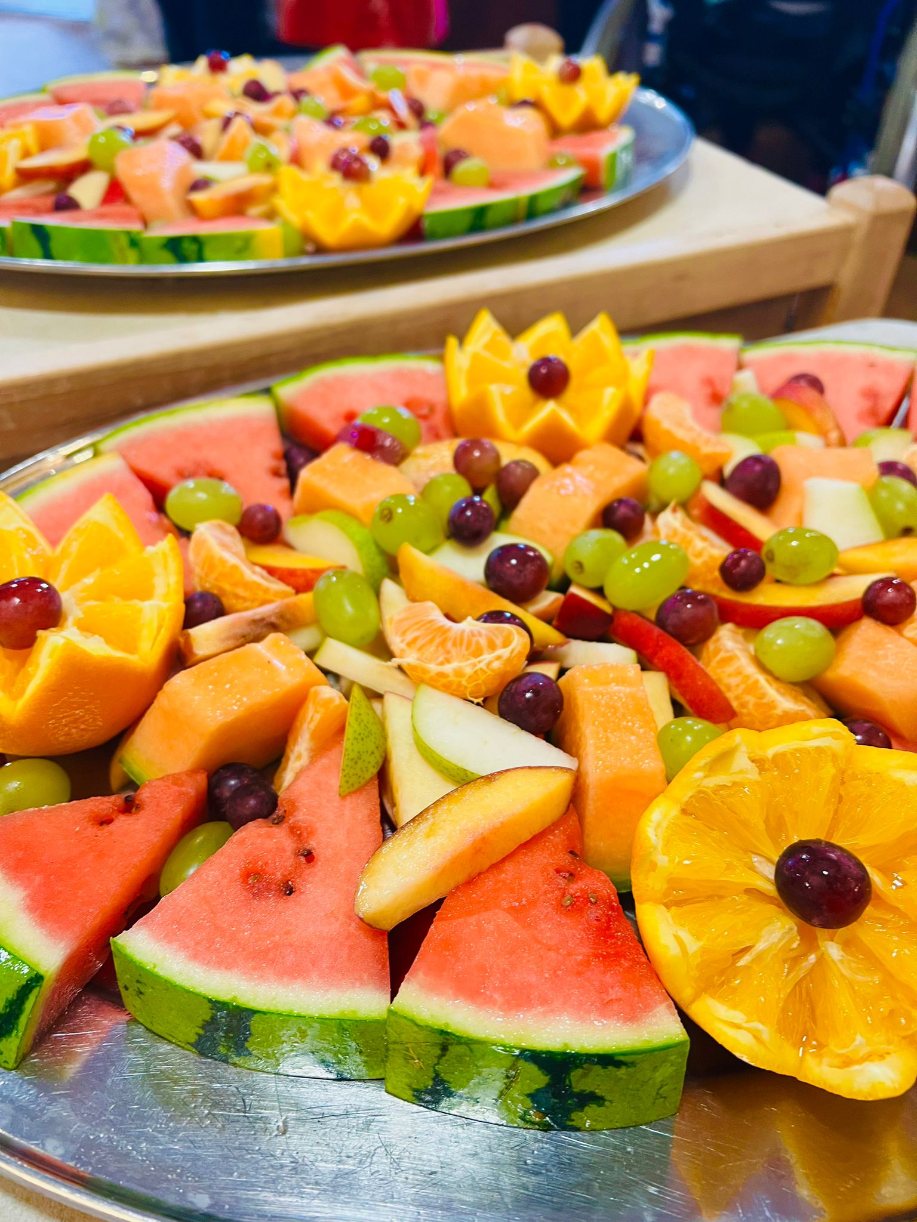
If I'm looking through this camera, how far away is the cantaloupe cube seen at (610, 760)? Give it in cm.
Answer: It's 30.5 cm away.
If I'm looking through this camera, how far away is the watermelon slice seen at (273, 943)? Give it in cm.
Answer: It's 28.1 cm away.
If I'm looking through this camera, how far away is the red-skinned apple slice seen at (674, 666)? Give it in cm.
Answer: It's 34.5 cm away.
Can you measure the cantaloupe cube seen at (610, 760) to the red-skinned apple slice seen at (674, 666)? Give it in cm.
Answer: I get 5.1 cm.
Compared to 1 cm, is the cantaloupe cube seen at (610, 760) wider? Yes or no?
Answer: Yes
